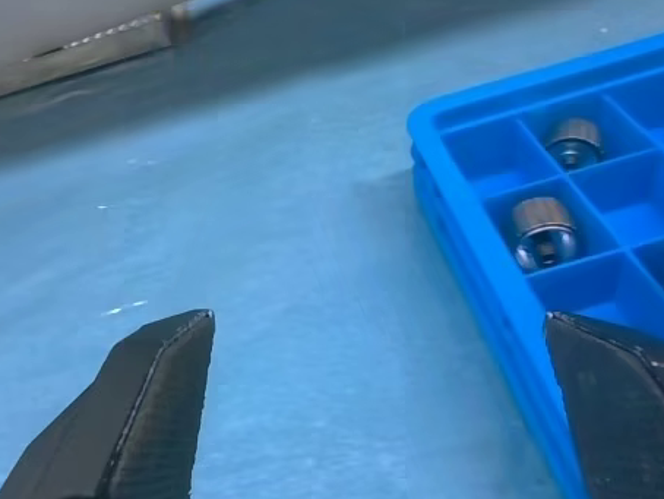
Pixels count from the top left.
### What distance separates the surface at (116,212) from the camera?
43.4 cm

### I'm wondering how far the surface at (370,147) is from the surface at (66,461).
37.3 cm

### distance the surface at (617,287) and the surface at (356,423)
13.4 cm

### From where the camera sits, does the surface at (66,461) lie nearer than the surface at (617,287)? Return a boolean.
true

### I'd like the distance from the camera to the surface at (356,423).
26.3 cm

### Judge whether the surface at (609,297) lies more than 10 cm away from the camera. Return a boolean.
true

### How far does the surface at (370,147) lie from the point of view of this shot?
41.8 cm

### What's the distance from my viewpoint to the surface at (590,135)?
31.7 cm

